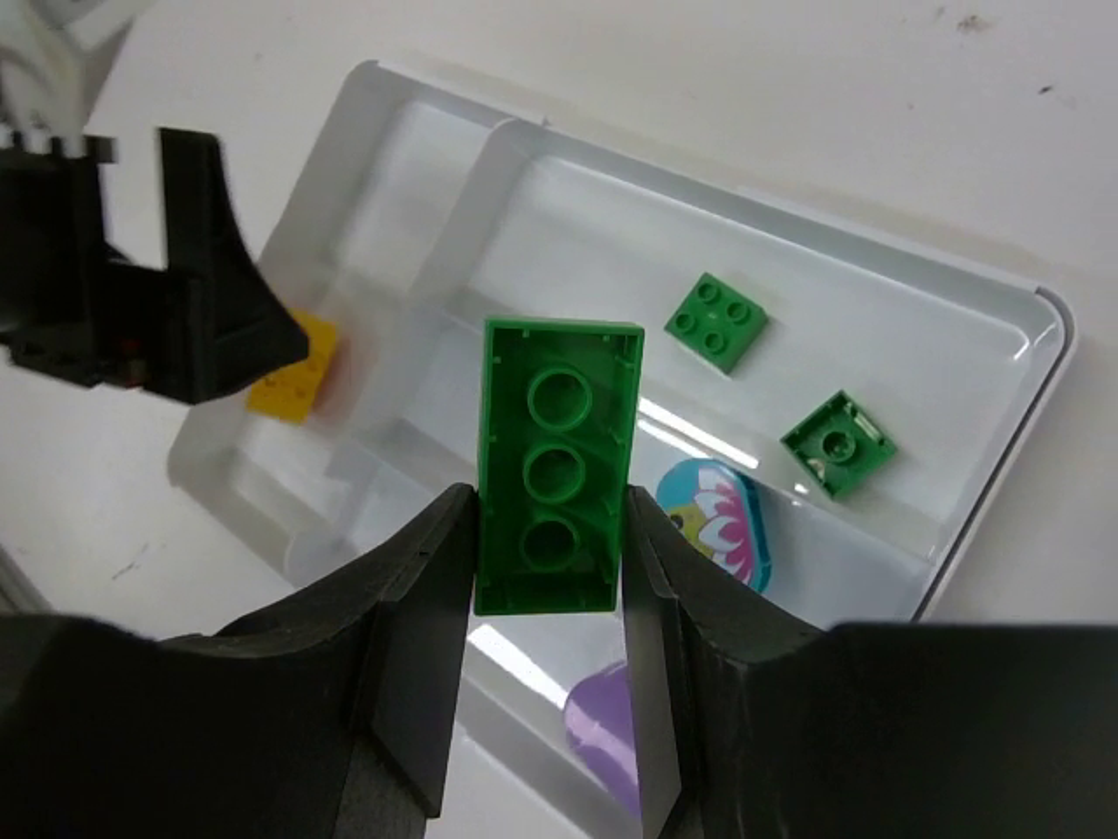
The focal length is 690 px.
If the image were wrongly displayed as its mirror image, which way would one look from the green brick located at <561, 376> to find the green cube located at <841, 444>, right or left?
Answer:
left
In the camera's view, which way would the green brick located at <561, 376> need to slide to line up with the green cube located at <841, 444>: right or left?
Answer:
right
